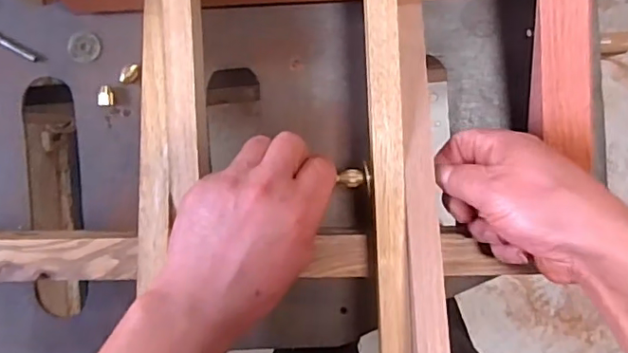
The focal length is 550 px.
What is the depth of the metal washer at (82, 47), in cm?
43.5
